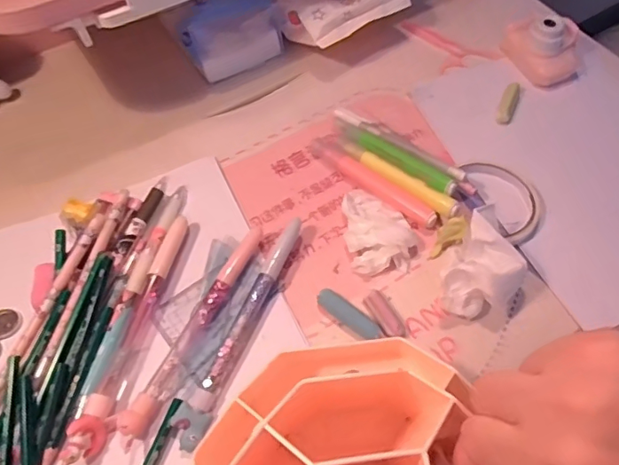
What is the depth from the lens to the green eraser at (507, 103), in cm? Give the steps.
Edges: (516, 82), (501, 125)
Actual size across the line of sight: about 4.5 cm
Size in pixels = sqrt((516 - 501)^2 + (125 - 82)^2) = 46 px
Focal length: about 490 px
Depth = focal length * actual size / size in pixels = 490 * 4.5 / 46 = 47.9 cm
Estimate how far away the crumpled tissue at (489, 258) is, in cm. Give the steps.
Edges: (495, 229), (450, 314)
Actual size across the line of sight: about 7.3 cm
Size in pixels = sqrt((495 - 450)^2 + (314 - 229)^2) = 96 px
Depth = focal length * actual size / size in pixels = 490 * 7.3 / 96 = 37.3 cm
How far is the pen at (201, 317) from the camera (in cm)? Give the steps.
Edges: (262, 234), (121, 434)
Actual size across the line of sight: about 17.9 cm
Size in pixels = sqrt((262 - 121)^2 + (434 - 234)^2) = 245 px
Depth = focal length * actual size / size in pixels = 490 * 17.9 / 245 = 35.8 cm
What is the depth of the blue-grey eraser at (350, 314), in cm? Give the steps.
Edges: (320, 291), (381, 338)
Actual size across the line of sight: about 5.9 cm
Size in pixels = sqrt((381 - 320)^2 + (338 - 291)^2) = 77 px
Depth = focal length * actual size / size in pixels = 490 * 5.9 / 77 = 37.5 cm
